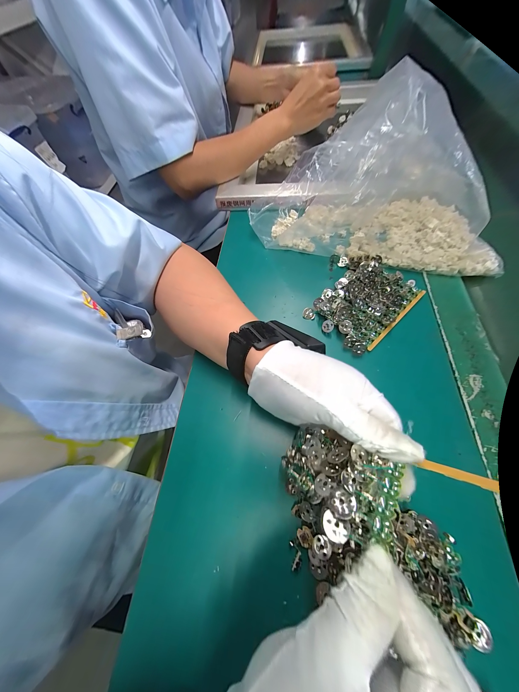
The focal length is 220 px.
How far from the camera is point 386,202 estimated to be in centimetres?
36.6

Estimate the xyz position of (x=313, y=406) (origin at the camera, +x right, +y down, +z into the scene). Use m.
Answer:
(0.037, 0.041, 0.149)

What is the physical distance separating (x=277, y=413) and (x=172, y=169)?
0.426m

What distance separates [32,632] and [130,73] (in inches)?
22.55

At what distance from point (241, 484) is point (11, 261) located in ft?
0.983

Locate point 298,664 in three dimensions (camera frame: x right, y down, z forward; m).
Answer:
(0.016, 0.135, 0.092)

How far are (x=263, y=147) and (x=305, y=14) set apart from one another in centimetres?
193.9

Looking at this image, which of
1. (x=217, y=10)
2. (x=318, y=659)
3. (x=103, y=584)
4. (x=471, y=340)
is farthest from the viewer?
(x=217, y=10)

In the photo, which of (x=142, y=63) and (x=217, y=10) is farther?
(x=217, y=10)

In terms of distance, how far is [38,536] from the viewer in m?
0.139

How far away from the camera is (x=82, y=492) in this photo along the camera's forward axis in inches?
6.53

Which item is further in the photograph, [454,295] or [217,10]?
[217,10]

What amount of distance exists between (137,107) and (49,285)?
0.327 metres

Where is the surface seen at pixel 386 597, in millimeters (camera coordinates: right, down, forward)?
(58, 115, 100)

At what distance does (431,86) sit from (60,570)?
54.4 cm

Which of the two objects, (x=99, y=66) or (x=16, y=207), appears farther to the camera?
(x=99, y=66)

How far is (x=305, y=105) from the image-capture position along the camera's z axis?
0.390 meters

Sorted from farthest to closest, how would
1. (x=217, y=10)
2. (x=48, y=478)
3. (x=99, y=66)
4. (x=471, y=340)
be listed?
(x=217, y=10) → (x=99, y=66) → (x=471, y=340) → (x=48, y=478)

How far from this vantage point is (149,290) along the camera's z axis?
10.10 inches

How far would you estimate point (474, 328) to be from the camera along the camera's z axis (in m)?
0.270

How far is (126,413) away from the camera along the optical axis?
20.1cm

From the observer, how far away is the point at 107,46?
0.277m

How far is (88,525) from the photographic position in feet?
0.545
